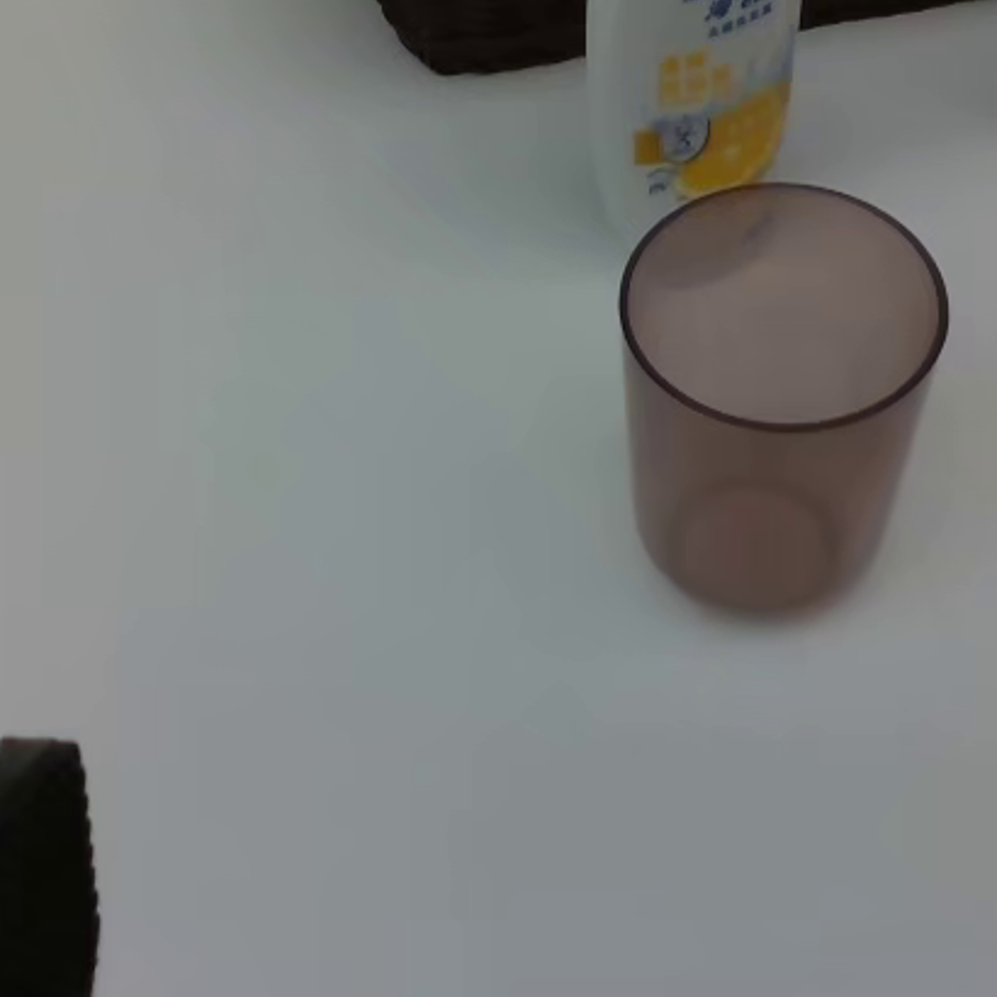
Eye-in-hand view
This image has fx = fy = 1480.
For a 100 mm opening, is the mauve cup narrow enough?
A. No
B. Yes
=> B. Yes
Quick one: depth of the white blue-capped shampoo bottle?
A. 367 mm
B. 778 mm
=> A. 367 mm
